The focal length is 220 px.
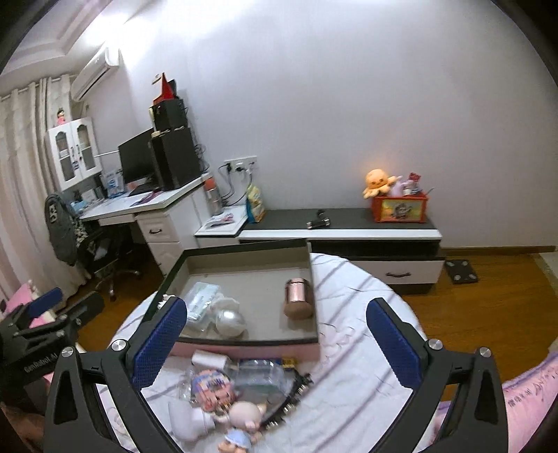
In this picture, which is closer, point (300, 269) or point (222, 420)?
point (222, 420)

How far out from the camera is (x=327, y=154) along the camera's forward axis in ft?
4.01

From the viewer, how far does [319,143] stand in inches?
47.15

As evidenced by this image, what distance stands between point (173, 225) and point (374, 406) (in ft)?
3.94

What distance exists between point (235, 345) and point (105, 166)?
2.49m

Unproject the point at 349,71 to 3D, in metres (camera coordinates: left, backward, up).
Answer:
(-0.434, -0.908, 0.973)

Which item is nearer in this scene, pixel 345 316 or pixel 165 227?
pixel 345 316

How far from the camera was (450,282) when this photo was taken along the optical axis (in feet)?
3.55

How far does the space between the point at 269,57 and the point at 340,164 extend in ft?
2.72

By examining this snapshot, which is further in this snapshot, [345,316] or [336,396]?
[345,316]

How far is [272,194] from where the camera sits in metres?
1.45

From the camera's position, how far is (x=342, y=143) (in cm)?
115.9

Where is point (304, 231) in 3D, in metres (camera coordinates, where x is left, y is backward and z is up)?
(-0.162, -1.176, 0.041)

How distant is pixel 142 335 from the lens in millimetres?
70

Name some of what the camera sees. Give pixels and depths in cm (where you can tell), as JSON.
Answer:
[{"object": "vase", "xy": [228, 319], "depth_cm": 29.1}, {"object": "copper cup", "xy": [298, 300], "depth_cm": 30.5}, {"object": "clear plastic bottle", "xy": [260, 376]}]

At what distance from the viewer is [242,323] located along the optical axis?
0.30 m

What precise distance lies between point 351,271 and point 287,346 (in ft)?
0.71

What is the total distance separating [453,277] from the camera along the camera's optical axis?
3.581 feet
